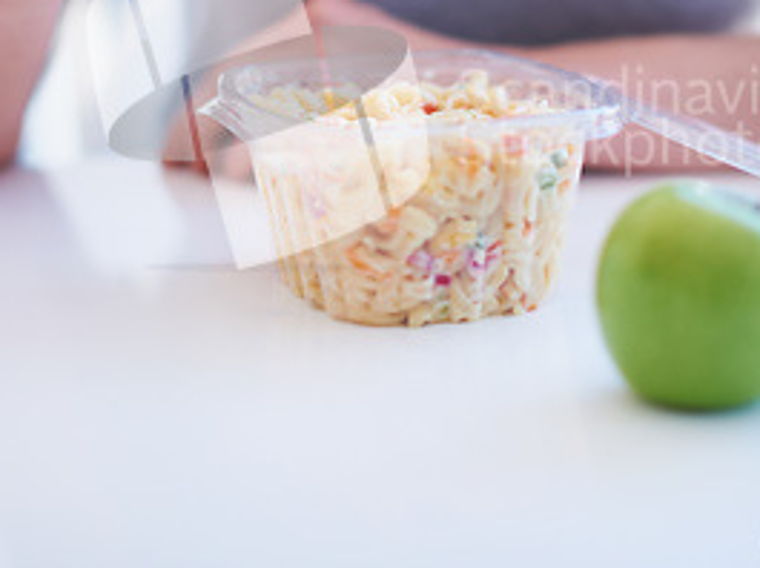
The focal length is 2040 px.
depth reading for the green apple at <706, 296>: 57.3 cm
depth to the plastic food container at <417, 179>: 63.9 cm
